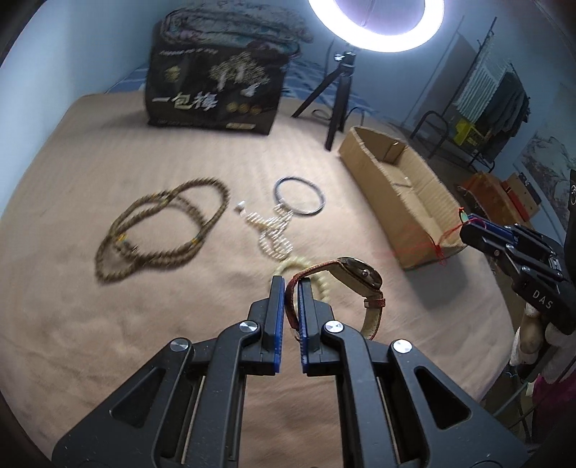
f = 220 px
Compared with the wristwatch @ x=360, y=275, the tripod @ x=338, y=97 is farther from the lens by 0.244m.
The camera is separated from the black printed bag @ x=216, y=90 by 0.296m.
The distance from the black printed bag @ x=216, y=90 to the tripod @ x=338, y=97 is 0.223m.
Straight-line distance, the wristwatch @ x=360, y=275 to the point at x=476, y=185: 1.821m.
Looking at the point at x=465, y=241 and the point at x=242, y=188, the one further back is the point at x=242, y=188.
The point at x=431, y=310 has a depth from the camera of 0.241m.
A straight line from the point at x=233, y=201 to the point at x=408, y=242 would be 0.223m long.
